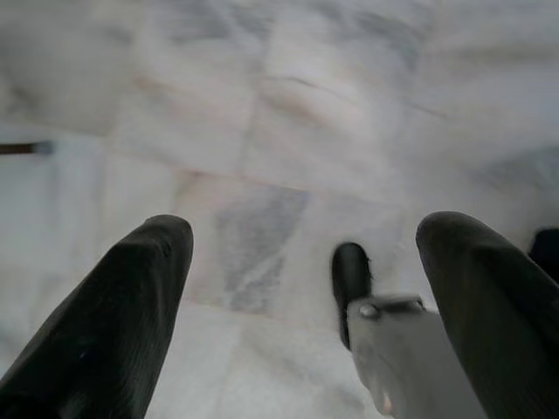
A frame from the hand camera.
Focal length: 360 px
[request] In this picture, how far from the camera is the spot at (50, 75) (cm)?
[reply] 85.4 cm
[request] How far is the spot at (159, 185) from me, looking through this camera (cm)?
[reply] 66.3 cm
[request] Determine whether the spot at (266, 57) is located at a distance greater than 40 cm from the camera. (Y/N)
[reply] Y
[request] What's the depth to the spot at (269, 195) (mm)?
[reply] 644 mm
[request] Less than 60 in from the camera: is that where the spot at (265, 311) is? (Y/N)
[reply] Y
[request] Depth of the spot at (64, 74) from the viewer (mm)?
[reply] 849 mm
